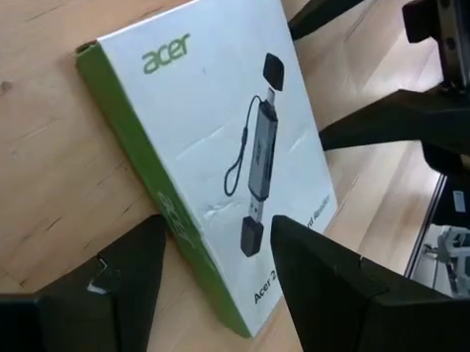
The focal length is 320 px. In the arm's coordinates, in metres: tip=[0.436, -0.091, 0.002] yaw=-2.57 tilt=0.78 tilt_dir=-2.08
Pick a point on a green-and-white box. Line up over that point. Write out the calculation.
Green-and-white box: at (199, 64)
Spot straight below the gripper: (220, 231)
Gap right in the image ≈ -0.010 m
Gap up in the image ≈ 0.055 m
Image right, in the arm's axes = (cos(yaw), sin(yaw)) = (cos(-2.57), sin(-2.57)) = (-0.841, -0.541)
Image up, in the arm's axes = (-sin(yaw), cos(yaw)) = (0.541, -0.841)
Move = gap right × image right + gap up × image up = -0.010 × (-0.841, -0.541) + 0.055 × (0.541, -0.841) = (0.038, -0.041) m
Goal = tip + move = (0.436, -0.091) + (0.038, -0.041) = (0.474, -0.132) m
Distance to move = √(0.038² + (-0.041)²) = 0.056 m
Lined up already (within 0.02 m)? 0.056 ≥ 0.02, so no
